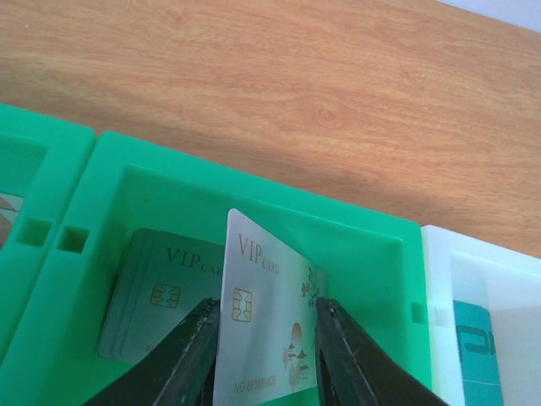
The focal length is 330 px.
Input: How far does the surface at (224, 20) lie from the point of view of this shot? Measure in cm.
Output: about 24.7 centimetres
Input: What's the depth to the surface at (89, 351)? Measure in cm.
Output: about 11.9 centimetres
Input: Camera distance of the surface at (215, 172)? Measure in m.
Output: about 0.110 metres
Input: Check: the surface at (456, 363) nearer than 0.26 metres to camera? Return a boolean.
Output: true
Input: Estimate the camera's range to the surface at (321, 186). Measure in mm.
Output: about 219 millimetres
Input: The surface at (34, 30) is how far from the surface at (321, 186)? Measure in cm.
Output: about 19.7 centimetres
